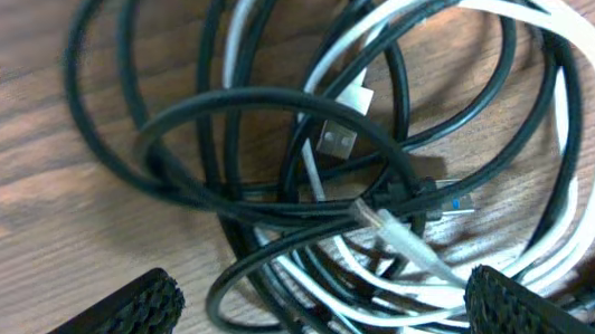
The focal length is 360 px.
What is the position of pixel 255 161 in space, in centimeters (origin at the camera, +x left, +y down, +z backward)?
(1.5, -0.2, -13.2)

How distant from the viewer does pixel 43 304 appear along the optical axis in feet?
0.46

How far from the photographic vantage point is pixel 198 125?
12.7 centimetres

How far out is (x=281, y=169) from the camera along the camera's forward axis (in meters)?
0.12

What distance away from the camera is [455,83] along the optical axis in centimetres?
12.7

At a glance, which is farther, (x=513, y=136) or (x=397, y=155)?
(x=513, y=136)

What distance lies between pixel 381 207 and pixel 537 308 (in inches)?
2.00

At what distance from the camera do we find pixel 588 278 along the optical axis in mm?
136

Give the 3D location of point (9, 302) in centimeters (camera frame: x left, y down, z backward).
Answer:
(10.6, 5.0, -14.1)

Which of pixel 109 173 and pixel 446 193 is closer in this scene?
pixel 446 193

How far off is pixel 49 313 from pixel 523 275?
0.18 metres

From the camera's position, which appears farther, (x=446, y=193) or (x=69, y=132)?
(x=69, y=132)

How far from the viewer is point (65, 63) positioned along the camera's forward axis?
12.7 centimetres

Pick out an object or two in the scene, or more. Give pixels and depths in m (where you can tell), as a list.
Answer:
- small metal plug [341, 139]: 0.130 m
- black cords [186, 116]

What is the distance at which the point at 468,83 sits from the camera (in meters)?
0.13

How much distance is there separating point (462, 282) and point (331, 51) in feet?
0.30

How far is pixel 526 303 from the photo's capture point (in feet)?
0.23
